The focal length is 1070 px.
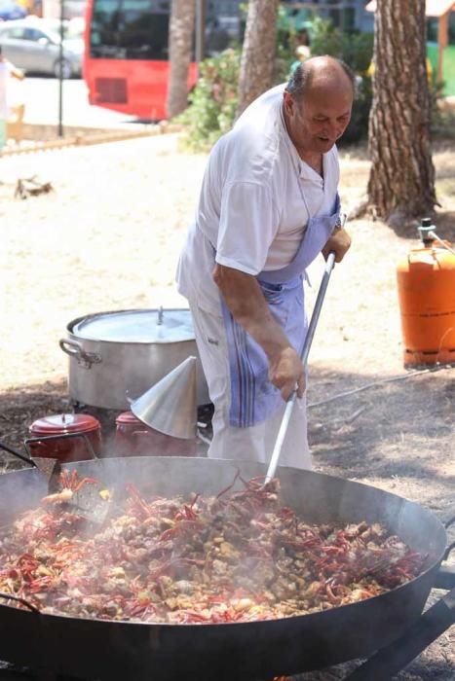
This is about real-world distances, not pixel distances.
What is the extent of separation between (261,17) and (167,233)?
370 centimetres

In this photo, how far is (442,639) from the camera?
4.01 metres

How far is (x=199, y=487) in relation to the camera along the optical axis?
144 inches

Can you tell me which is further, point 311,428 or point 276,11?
point 276,11

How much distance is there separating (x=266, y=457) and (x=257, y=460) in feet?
0.63

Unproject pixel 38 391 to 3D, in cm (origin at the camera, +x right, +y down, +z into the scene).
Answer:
(-127, 34, 720)

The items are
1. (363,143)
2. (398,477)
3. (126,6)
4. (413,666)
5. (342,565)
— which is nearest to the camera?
(342,565)

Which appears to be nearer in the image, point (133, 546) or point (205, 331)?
point (133, 546)

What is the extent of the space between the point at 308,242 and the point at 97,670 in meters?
1.71

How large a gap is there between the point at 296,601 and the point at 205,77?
14099mm

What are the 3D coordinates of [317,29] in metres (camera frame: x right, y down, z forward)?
(1.41, -4.90, 16.91)

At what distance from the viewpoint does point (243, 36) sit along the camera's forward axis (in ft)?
68.8

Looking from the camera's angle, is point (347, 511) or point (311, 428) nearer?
point (347, 511)

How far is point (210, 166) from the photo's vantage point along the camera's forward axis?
363cm

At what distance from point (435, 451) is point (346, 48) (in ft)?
38.4

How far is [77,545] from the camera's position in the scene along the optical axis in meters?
3.28

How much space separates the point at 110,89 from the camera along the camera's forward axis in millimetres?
22141

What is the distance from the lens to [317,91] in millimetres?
3314

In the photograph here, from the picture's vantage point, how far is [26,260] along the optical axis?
35.6ft

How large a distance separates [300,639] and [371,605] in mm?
208

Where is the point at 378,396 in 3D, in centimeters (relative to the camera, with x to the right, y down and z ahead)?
(98, 36, 700)

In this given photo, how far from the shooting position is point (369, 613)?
2.78 m

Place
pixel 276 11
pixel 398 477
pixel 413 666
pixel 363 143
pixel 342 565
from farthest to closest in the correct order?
pixel 363 143
pixel 276 11
pixel 398 477
pixel 413 666
pixel 342 565
